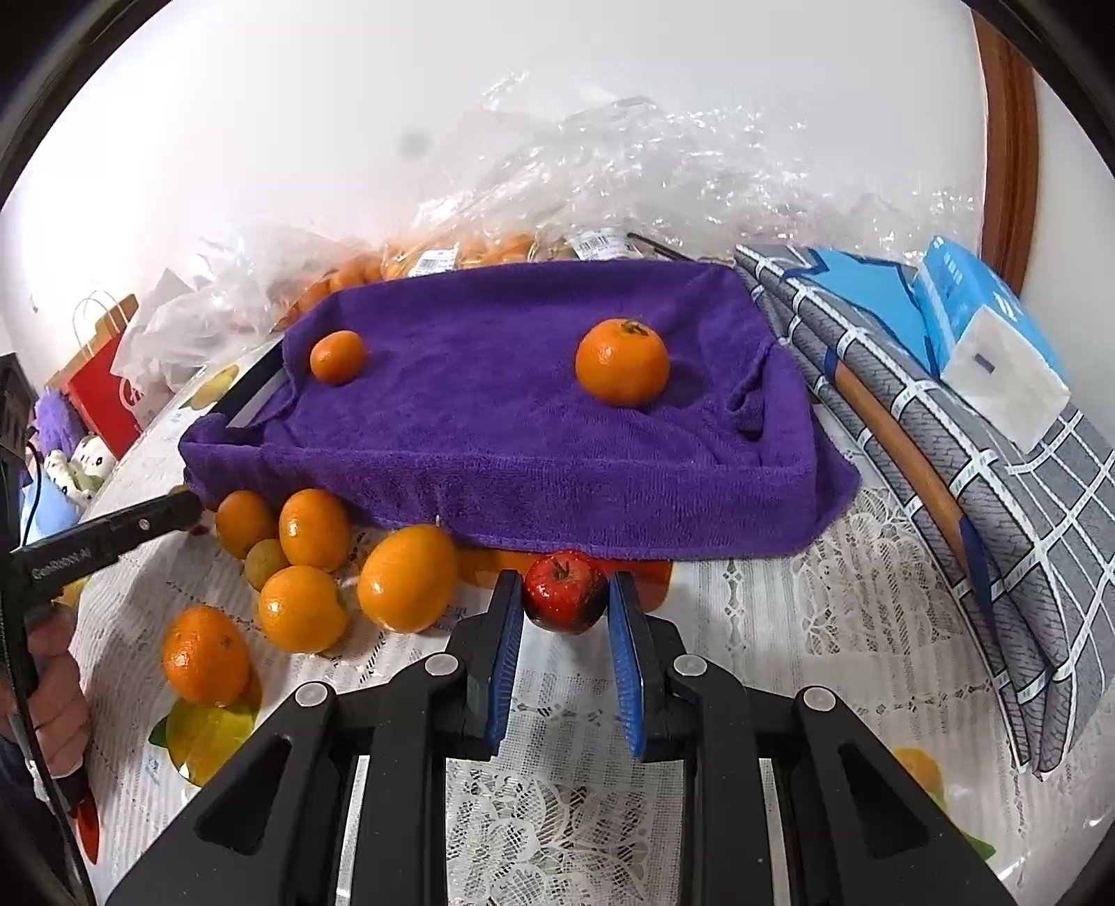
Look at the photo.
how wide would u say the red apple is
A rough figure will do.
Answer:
~2 centimetres.
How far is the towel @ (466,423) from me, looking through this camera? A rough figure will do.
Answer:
~21 centimetres.
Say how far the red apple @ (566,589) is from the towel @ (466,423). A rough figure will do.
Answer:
~13 centimetres.
